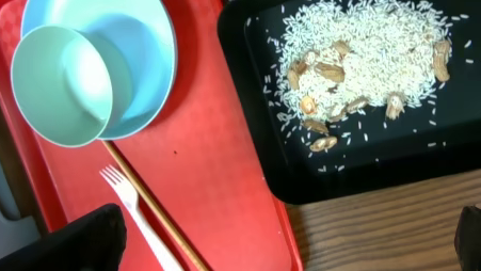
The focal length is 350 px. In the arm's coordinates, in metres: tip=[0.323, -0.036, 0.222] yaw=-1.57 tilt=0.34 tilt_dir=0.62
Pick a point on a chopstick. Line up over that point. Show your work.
Chopstick: at (157, 209)
Where the gripper would land: (341, 96)
Error right in the image ≈ -0.199 m
Error up in the image ≈ -0.136 m
Image right, in the arm's axes = (cos(yaw), sin(yaw)) = (cos(-1.57), sin(-1.57)) = (0.001, -1.000)
Image up, in the arm's axes = (-sin(yaw), cos(yaw)) = (1.000, 0.001)
Move = error right × image right + error up × image up = -0.199 × (0.001, -1.000) + (-0.136) × (1.000, 0.001) = (-0.136, 0.199) m
New position = tip + move = (0.323, -0.036) + (-0.136, 0.199) = (0.187, 0.163) m
Length of the move = √((-0.136)² + 0.199²) = 0.241 m
Lined up before the move (within 0.02 m)? 0.241 ≥ 0.02, so no
